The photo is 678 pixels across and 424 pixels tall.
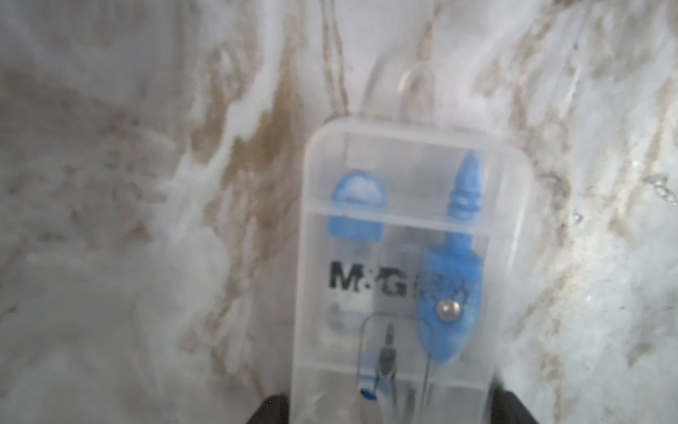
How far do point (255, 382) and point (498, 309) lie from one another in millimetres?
64

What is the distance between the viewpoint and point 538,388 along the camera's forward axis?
85 millimetres

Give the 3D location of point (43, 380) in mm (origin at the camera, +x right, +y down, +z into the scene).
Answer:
(-76, 41, 108)

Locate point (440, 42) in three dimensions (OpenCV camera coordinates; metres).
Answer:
(0.021, -0.032, 0.070)

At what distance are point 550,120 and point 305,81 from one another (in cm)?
5.2

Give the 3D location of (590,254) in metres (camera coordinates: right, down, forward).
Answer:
(0.058, 0.009, 0.075)

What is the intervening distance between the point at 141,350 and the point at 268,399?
0.113ft

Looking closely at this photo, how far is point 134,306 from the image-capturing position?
97 mm

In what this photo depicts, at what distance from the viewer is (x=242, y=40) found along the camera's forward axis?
0.249ft

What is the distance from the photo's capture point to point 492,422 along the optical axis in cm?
8.9

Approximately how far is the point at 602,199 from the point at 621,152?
1.0 cm

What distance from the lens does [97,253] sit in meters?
0.095

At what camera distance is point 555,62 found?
66 millimetres

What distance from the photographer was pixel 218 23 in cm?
7.6

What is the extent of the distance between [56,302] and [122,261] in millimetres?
21

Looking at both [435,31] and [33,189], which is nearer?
[435,31]

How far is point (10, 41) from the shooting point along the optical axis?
0.276 feet

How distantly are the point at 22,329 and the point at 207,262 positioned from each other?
5.3 centimetres

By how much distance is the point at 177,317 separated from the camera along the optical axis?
0.315 ft

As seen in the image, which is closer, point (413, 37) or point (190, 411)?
point (413, 37)

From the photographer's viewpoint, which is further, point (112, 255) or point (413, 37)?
point (112, 255)
